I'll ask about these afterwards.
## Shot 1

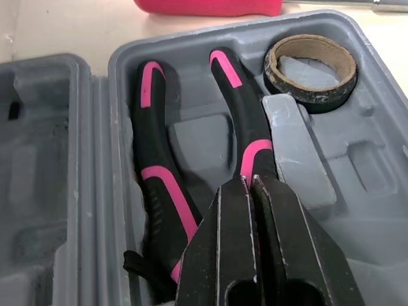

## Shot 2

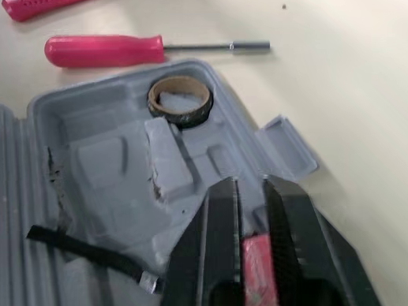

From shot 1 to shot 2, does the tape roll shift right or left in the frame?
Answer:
left
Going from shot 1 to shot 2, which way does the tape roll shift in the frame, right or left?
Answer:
left
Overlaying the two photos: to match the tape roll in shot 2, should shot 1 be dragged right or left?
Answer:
left
